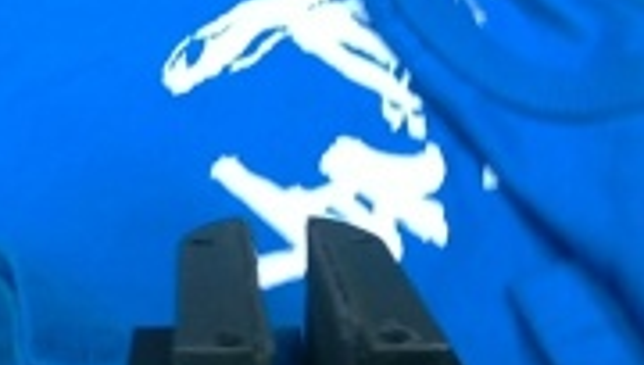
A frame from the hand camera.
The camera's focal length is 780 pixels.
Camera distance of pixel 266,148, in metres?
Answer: Approximately 0.206 metres.
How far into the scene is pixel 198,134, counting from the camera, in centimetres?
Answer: Somewhere near 20.6 centimetres.
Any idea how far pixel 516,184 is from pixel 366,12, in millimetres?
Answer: Approximately 68 millimetres.
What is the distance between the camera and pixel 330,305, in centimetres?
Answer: Roughly 8.9 centimetres from the viewpoint.
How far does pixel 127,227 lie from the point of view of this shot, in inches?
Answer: Estimated at 7.4 inches.
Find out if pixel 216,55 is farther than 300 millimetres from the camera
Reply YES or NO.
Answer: NO
